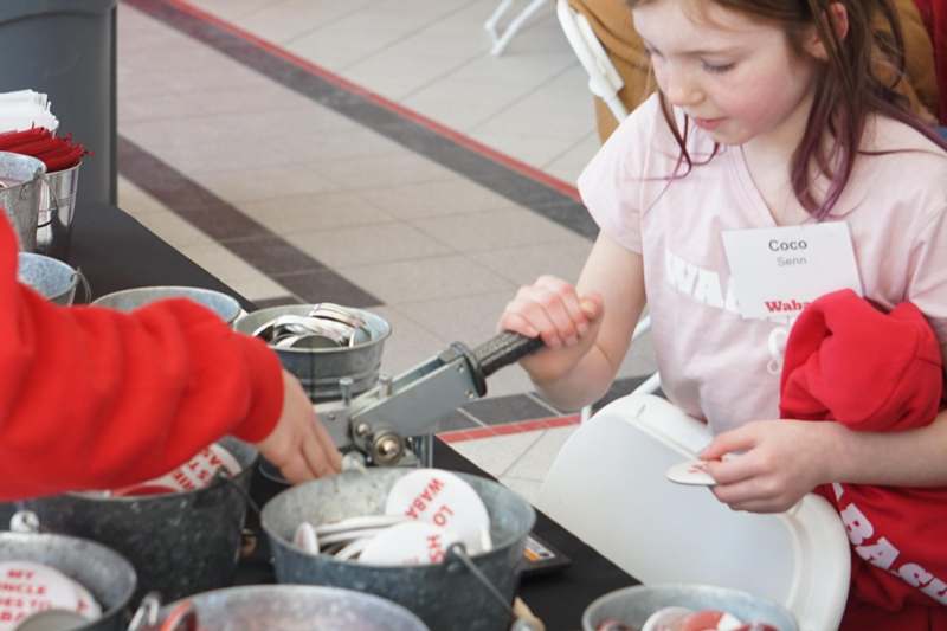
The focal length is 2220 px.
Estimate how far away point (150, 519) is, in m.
1.334
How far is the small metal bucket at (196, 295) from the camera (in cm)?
170.2
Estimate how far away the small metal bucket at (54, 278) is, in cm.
171.6
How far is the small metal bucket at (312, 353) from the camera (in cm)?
152.6
